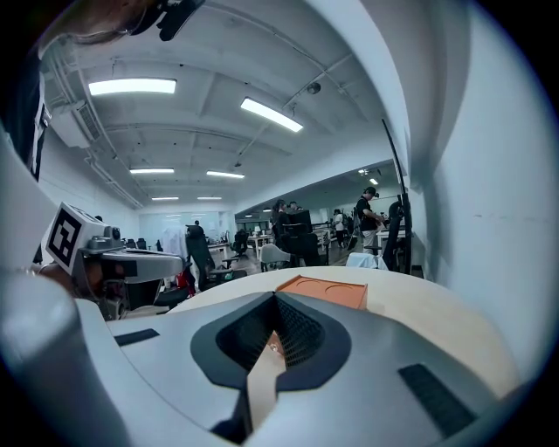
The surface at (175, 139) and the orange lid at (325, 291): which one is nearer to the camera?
the orange lid at (325, 291)
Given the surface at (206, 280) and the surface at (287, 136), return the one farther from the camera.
the surface at (287, 136)
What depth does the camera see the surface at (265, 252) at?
around 1.83 metres
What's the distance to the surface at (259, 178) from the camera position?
around 5.34 metres
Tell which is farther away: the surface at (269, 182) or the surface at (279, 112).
the surface at (269, 182)
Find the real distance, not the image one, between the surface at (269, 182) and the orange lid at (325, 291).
around 4.95 metres
